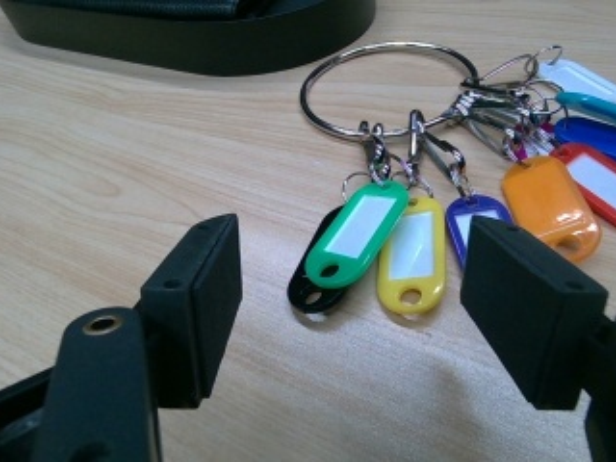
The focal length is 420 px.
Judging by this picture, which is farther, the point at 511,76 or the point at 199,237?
the point at 511,76

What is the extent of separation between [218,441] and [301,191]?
3.71 inches

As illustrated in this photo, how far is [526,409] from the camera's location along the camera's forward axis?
107 millimetres

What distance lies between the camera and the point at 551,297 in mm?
70

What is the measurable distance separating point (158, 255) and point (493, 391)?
0.12 meters

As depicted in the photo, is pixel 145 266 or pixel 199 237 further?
pixel 145 266

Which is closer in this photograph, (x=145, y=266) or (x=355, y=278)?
(x=355, y=278)

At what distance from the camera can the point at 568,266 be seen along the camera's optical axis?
76 mm

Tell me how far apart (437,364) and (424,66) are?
16.4 centimetres

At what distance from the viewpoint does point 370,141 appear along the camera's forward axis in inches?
6.67

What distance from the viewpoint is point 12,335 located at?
14.0 centimetres

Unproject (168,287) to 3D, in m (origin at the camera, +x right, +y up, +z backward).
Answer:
(-0.024, -0.010, -0.073)

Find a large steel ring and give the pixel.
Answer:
(391, 133)

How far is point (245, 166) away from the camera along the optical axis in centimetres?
18.2

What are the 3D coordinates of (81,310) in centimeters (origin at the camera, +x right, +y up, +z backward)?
(-7.7, -2.7, -14.3)

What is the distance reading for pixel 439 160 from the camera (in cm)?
16.2

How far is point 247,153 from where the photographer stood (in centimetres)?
18.8

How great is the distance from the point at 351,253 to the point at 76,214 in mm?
120
